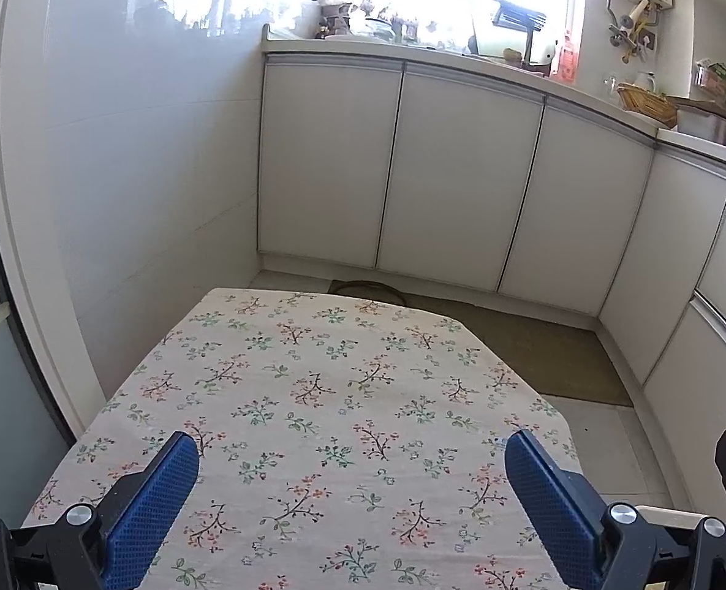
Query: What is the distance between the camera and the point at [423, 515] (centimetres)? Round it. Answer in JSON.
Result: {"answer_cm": 33}
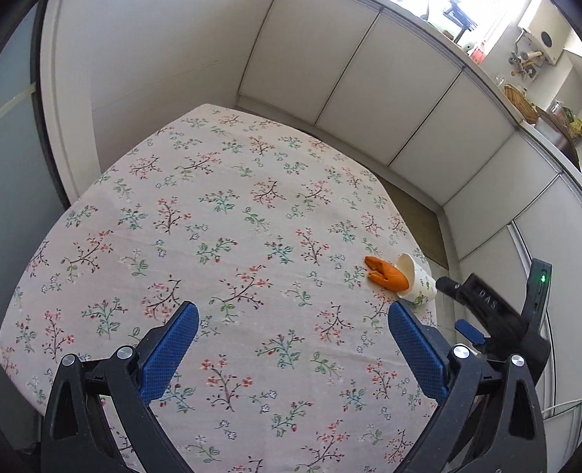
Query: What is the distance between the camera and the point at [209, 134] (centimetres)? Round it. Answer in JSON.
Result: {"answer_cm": 39}
